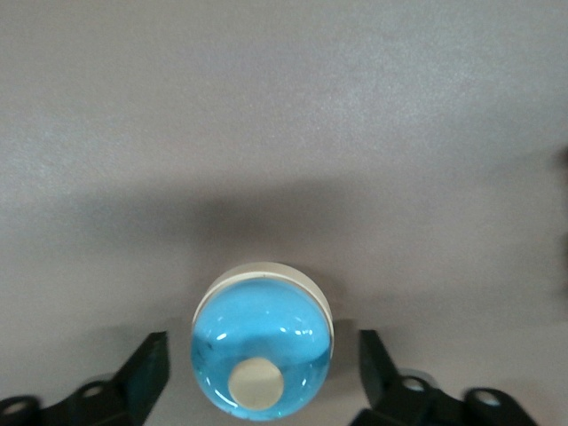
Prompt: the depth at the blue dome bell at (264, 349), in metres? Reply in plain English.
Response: The blue dome bell at (264, 349) lies at roughly 0.12 metres from the camera.

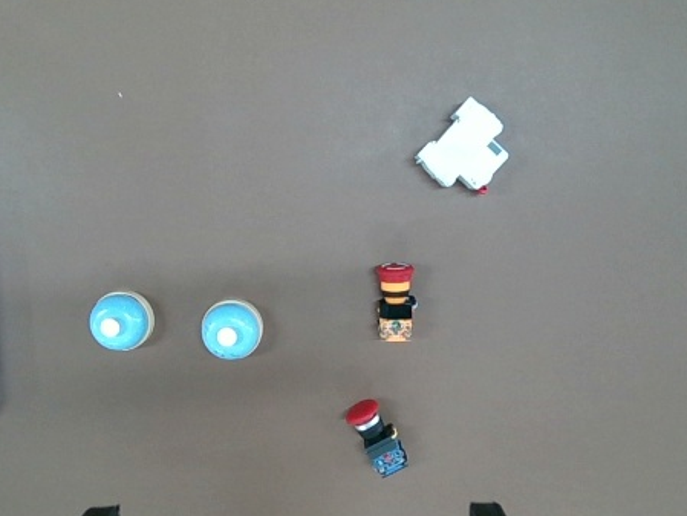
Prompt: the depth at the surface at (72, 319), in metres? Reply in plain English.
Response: The surface at (72, 319) lies at roughly 0.64 metres from the camera.

